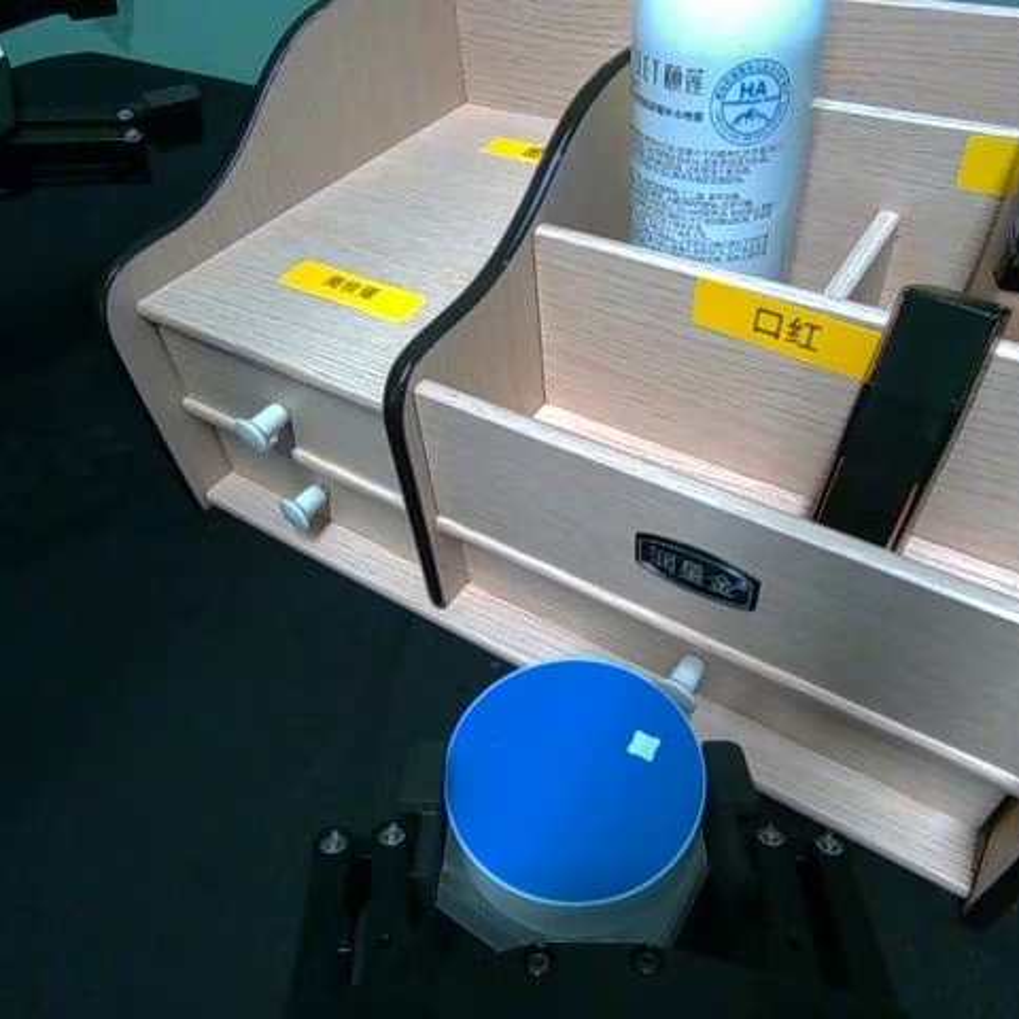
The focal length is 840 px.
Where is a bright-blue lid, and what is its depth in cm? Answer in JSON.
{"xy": [576, 773], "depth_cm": 15.1}
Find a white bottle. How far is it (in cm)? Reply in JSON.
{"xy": [722, 68], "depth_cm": 18.0}
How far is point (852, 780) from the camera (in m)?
0.214
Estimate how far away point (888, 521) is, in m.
0.176
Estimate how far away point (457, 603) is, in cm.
26.3
